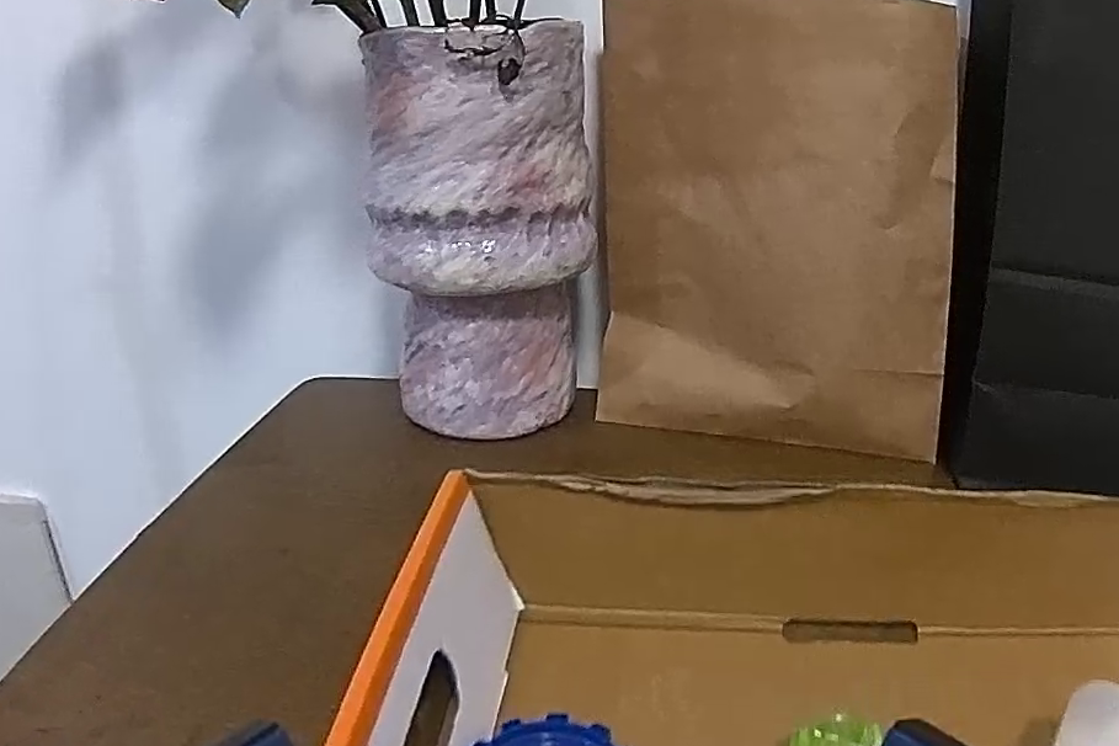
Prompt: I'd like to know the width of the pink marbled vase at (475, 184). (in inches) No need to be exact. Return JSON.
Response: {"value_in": 5}

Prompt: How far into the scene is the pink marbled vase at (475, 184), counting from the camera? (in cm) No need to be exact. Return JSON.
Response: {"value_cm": 46}

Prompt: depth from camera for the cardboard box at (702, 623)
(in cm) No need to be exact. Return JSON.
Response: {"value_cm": 39}

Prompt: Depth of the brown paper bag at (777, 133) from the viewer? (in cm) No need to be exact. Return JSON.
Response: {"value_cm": 48}

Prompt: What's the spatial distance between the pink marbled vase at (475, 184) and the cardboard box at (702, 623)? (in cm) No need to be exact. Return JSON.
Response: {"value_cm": 26}

